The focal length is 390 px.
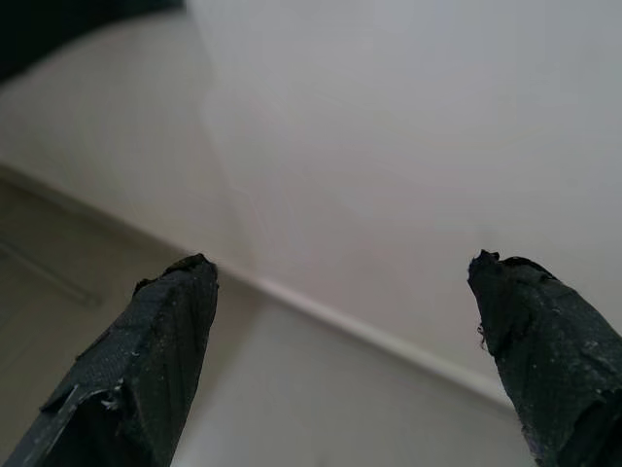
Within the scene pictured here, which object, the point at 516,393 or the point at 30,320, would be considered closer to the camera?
the point at 516,393

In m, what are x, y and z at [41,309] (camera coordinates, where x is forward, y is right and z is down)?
(0.840, -0.578, 0.170)

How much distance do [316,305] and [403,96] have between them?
0.552 meters

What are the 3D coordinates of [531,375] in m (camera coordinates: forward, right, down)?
(0.075, 0.042, 0.028)

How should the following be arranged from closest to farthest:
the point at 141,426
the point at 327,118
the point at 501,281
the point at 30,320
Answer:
the point at 141,426 < the point at 501,281 < the point at 327,118 < the point at 30,320

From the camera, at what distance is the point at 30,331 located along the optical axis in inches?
32.09

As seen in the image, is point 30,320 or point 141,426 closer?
point 141,426

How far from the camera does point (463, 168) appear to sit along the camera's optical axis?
49.6cm

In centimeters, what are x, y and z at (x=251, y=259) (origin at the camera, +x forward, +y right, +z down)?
(88.3, -13.4, 6.5)

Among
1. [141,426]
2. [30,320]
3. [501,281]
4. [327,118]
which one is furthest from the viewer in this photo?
[30,320]

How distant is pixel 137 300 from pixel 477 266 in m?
0.083

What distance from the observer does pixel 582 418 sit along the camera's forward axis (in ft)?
0.203

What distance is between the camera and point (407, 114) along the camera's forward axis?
1.552ft

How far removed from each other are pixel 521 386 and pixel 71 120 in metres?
0.922

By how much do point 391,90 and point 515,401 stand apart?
432 millimetres

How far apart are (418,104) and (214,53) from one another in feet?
0.903

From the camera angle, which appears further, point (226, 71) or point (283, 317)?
point (283, 317)

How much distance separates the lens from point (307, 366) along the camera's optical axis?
0.830m

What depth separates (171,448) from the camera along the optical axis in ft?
0.245

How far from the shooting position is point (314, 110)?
522 millimetres

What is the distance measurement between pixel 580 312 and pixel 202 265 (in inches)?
3.17

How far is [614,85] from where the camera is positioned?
0.367 metres

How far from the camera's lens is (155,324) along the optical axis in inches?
2.77
